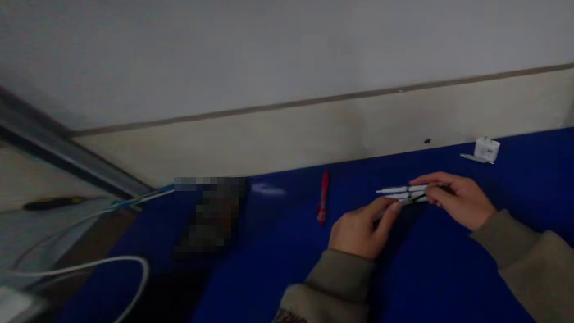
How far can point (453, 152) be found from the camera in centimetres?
47.7

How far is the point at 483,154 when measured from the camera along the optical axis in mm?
404

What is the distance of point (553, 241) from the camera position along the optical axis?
23.5 centimetres

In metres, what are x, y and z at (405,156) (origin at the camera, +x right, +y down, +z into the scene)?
(0.229, -0.005, 0.517)

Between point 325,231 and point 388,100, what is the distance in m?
0.295

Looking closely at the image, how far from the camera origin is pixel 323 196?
1.658 ft

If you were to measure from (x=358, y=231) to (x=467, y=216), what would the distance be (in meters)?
0.137

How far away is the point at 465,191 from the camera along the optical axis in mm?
308

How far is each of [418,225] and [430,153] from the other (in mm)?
203

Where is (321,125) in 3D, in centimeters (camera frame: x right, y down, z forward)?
(5.5, -8.1, 48.7)

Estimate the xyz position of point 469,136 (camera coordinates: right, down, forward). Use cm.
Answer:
(35.0, -5.6, 45.3)

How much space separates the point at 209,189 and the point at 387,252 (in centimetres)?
33.4

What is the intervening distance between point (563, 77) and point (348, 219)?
0.481m

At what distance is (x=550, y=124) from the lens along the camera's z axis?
15.44 inches

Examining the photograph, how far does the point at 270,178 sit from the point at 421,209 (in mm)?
310

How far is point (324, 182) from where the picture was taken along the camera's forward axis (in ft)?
1.734

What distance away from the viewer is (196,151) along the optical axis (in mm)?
615

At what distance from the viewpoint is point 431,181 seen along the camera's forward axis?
1.171 ft
